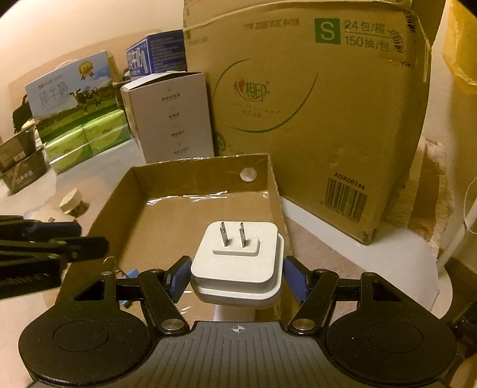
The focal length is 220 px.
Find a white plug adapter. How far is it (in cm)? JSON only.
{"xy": [237, 263], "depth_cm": 12.0}
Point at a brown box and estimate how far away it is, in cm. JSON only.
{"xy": [154, 218], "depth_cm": 31.2}
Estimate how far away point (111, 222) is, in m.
0.251
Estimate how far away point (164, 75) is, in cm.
29.2
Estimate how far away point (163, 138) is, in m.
0.348
